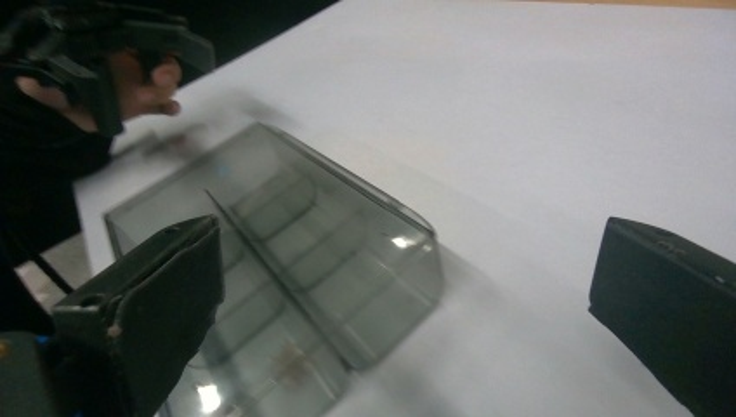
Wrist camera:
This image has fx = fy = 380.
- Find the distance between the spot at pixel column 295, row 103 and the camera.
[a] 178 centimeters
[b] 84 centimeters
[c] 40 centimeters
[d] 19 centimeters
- c
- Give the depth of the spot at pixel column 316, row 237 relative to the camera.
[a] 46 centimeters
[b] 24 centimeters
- b
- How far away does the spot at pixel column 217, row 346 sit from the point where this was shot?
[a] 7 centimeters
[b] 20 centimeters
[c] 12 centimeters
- b
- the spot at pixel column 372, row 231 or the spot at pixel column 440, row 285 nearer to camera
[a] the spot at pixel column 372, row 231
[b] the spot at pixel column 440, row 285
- b
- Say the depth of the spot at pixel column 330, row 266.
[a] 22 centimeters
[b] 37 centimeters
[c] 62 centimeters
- a
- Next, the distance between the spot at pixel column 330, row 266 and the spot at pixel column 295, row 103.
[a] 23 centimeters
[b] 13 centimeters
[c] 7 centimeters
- a
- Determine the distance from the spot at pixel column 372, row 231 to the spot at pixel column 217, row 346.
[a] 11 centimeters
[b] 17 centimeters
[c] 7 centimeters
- a
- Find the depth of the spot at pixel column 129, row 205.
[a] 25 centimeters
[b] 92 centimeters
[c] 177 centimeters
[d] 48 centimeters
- a
